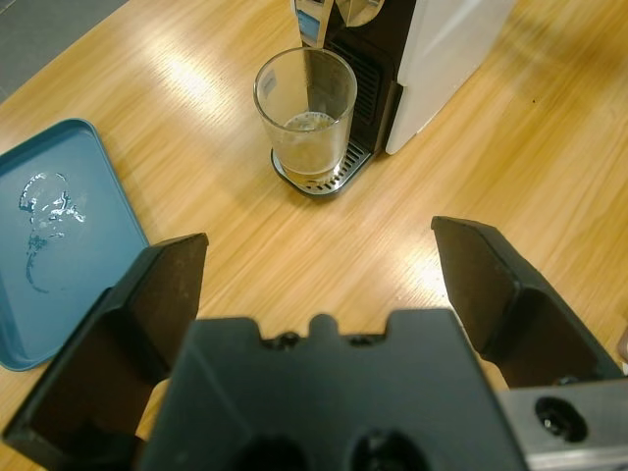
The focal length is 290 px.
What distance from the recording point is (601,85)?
32.6 cm

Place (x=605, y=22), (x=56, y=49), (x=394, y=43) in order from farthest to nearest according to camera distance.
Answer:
(x=56, y=49) → (x=605, y=22) → (x=394, y=43)

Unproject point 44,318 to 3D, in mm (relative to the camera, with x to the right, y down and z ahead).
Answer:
(-265, 61, 275)

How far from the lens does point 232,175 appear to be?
12.17 inches

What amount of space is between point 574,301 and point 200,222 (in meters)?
0.366

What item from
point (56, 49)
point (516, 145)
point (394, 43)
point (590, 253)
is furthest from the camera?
point (56, 49)

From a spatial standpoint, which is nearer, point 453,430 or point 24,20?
point 453,430

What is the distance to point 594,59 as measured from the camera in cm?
33.6

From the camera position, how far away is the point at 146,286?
3.11 inches

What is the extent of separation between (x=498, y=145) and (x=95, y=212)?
42.9 centimetres

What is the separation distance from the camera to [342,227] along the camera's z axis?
0.291 meters

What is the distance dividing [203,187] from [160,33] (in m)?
0.231

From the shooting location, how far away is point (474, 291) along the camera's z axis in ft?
0.295

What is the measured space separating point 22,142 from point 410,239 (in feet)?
1.423

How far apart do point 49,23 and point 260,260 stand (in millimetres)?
2101

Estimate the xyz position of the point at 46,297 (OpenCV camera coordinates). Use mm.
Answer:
(-267, 42, 280)

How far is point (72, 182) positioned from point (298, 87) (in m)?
0.265

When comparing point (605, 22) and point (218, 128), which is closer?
point (218, 128)

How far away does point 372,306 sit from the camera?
0.884 feet

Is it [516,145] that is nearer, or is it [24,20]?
[516,145]

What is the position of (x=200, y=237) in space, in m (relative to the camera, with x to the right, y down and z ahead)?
(-0.047, -0.006, 0.113)

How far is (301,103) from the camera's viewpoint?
27.5 centimetres

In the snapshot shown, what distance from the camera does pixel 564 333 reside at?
6.5cm
